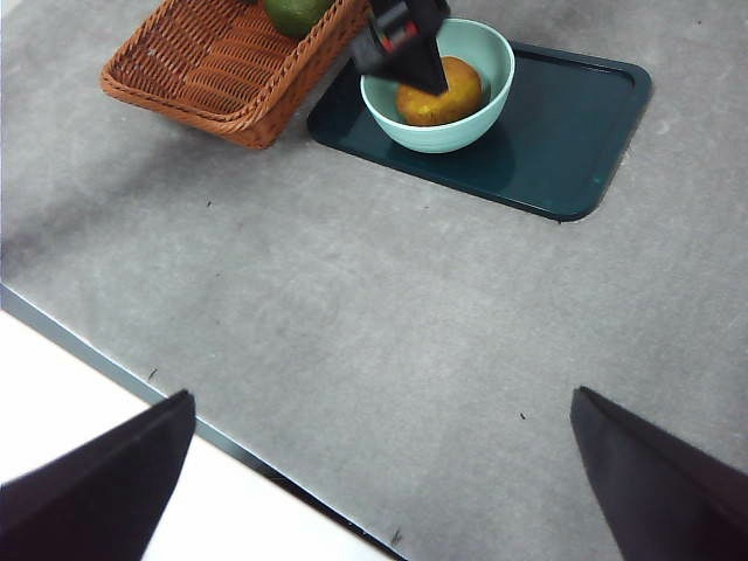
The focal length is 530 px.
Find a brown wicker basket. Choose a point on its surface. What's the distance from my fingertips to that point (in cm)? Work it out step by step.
Where the fingertips would meet: at (387, 405), depth ~ 12.3 cm
Brown wicker basket: at (206, 63), depth ~ 55.3 cm
Forward = object depth - fingertip depth = 55.3 - 12.3 = 43.0 cm
Right of the fingertips ~ -18.6 cm
Down from the fingertips ~ -25.5 cm
Total distance = sqrt(forward**2 + right**2 + down**2) = sqrt(43.0**2 + (-18.6)**2 + (-25.5)**2) = 53.3 cm
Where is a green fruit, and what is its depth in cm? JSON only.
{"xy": [284, 20], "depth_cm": 50.8}
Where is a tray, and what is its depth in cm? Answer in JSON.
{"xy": [546, 160], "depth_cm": 42.0}
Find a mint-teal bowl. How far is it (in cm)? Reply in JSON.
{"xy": [465, 40], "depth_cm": 43.5}
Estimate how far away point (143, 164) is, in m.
0.513
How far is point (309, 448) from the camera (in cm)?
35.3
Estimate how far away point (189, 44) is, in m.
0.544
